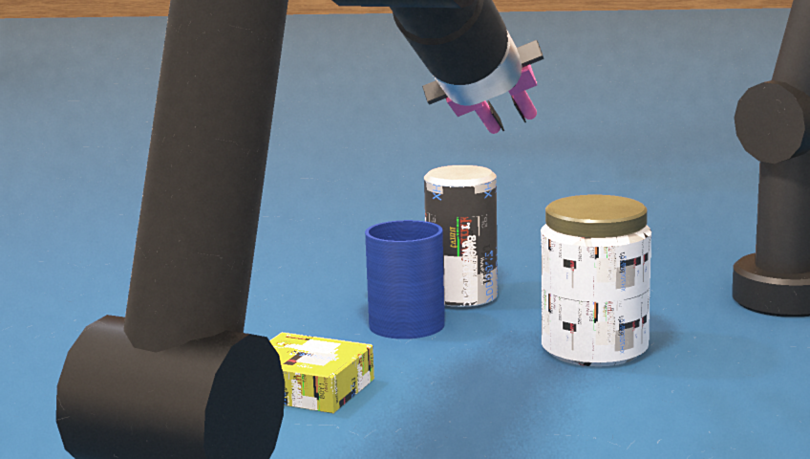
Which one is closer up, the can located at <465, 231> or the box located at <323, 370>?

the box

What's the distance to the mug located at <405, 278> from the camera position in cm?

108.5 cm

Depth comparison between the spot at <707, 40> and the jar located at <595, 279>: which is farther?

the spot at <707, 40>

How far is the mug located at <405, 278> located from the jar located at <595, 279> in cm?

17.2 cm

Let me know whether the spot at <299, 280> is farther from the camera than 90 cm. Yes or no?

yes

Please tell me the depth of the spot at <515, 117> as seen from the camera. I need it in cm.

202.3 cm

Depth comparison between the spot at <786, 256> and the spot at <294, 32>: which is farther?

the spot at <294, 32>

